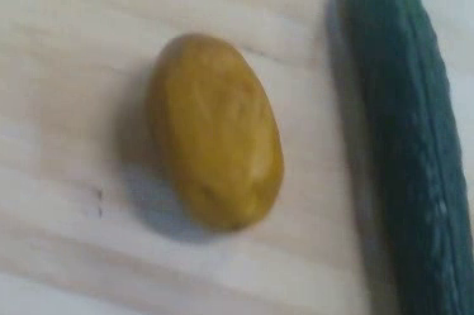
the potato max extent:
3.5 inches.
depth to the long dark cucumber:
13.8 inches.
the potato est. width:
2.0 inches.
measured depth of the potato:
12.7 inches.
